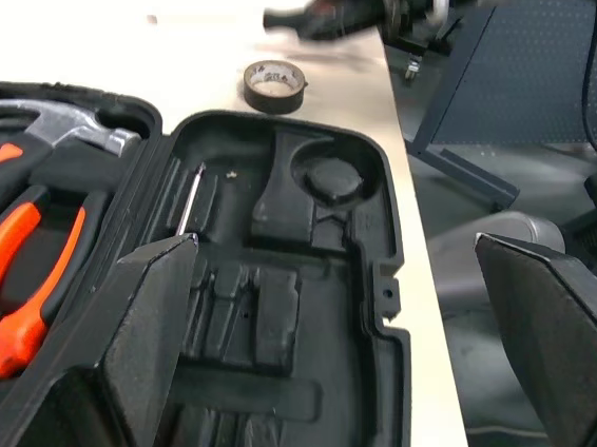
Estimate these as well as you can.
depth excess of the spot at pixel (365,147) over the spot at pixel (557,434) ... 0.207 m
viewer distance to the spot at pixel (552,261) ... 0.077 m
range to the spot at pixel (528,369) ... 0.080 m
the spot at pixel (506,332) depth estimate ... 0.089 m
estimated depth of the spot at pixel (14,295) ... 0.198 m
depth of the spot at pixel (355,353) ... 0.208 m
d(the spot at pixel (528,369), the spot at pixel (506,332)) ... 0.010 m
